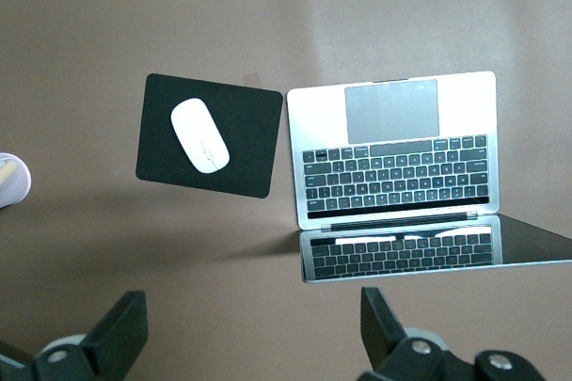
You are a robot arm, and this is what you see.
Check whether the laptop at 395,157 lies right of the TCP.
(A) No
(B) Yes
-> B
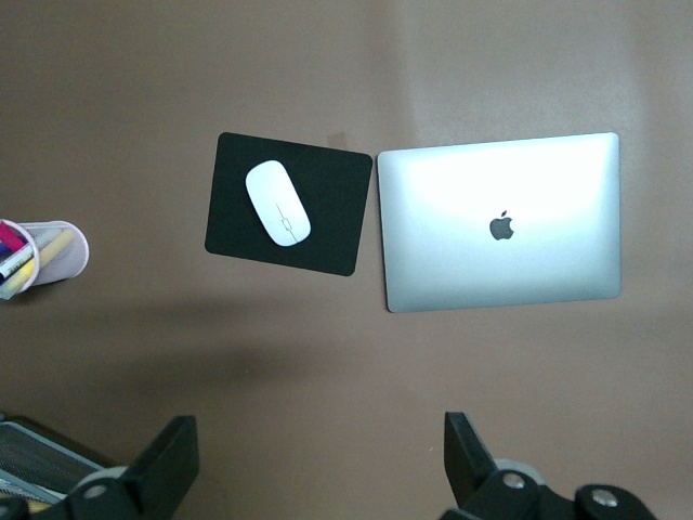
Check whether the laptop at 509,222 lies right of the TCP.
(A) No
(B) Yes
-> B
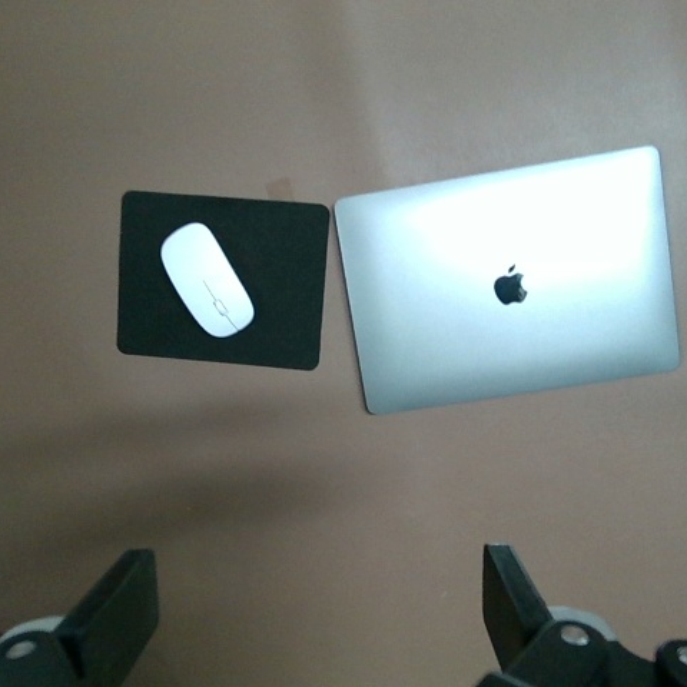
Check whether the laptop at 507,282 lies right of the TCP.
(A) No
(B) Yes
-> B
